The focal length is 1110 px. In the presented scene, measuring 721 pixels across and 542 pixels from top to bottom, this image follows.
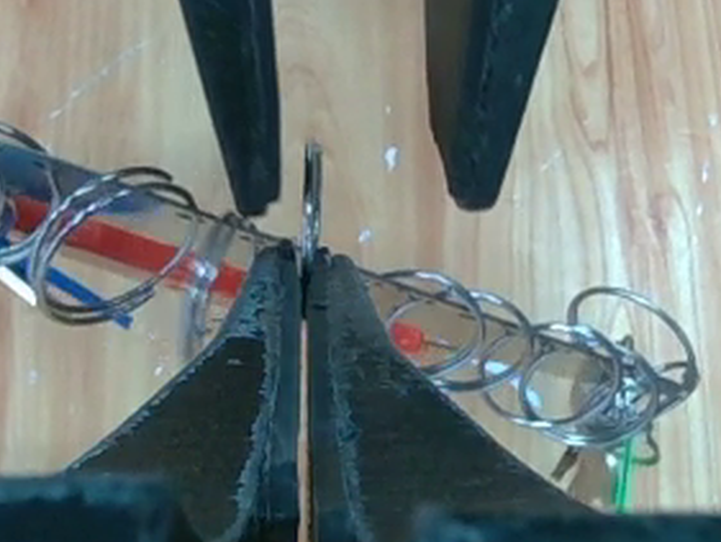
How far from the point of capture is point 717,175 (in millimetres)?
333

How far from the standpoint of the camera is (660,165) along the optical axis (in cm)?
33.5

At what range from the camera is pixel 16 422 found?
0.343 m

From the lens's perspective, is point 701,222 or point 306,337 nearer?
point 306,337

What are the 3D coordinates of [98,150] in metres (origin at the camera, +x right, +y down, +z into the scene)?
(-0.086, -0.040, 0.359)

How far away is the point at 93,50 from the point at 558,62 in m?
0.154

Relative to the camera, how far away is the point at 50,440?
1.116 feet

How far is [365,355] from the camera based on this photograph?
0.107 m

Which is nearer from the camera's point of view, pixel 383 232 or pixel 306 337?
pixel 306 337

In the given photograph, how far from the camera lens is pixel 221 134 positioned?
12.7 cm

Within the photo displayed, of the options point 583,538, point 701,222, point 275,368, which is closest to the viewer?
point 583,538

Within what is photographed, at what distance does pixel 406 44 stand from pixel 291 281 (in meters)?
0.236

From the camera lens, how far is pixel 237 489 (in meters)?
0.076

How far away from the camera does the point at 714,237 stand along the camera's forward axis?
329 millimetres

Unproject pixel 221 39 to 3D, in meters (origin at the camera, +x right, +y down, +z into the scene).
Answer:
(-0.015, -0.025, 0.116)

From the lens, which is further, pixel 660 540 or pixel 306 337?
pixel 306 337

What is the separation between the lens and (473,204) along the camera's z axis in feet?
0.472

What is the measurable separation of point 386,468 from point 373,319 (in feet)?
0.125

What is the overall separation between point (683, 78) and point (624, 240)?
0.055m

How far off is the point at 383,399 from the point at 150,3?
0.299 meters

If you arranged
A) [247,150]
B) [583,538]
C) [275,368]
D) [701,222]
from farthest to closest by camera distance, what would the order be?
[701,222] > [247,150] > [275,368] > [583,538]

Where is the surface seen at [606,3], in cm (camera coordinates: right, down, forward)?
(7.8, -8.5, 34.9)

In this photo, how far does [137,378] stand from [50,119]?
9.3cm
